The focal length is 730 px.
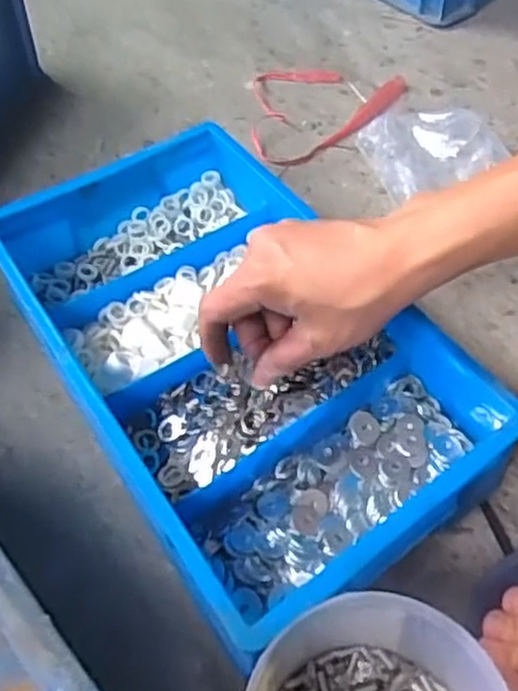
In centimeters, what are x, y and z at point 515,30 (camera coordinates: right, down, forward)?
(31.2, -38.1, 81.9)

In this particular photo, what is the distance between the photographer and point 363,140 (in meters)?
0.67

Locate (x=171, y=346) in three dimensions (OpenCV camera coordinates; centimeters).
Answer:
(-5.9, -0.3, 51.9)

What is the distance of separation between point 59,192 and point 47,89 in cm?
27.4

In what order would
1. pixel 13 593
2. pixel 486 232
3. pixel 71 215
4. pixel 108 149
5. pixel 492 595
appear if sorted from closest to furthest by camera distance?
pixel 13 593 → pixel 486 232 → pixel 492 595 → pixel 71 215 → pixel 108 149

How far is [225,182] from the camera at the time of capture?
23.71 inches

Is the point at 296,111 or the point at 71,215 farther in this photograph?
the point at 296,111

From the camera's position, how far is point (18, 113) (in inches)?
28.48

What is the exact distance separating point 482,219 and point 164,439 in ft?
0.78

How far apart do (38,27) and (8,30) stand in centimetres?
18.1

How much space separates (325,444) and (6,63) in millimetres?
493

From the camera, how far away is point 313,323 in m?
0.41

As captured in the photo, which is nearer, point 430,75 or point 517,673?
point 517,673

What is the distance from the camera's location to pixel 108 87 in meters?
0.78

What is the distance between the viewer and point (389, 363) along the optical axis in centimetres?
48.8

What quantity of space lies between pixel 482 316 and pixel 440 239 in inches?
8.14

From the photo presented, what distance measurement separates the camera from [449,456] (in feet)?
1.52

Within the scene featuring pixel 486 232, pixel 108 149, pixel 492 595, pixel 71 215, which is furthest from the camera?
pixel 108 149

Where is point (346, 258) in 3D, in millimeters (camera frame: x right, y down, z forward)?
(48, -48, 392)

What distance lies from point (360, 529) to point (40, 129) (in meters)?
0.51

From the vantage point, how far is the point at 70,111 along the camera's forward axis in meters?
0.75

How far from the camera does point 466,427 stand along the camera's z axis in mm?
462
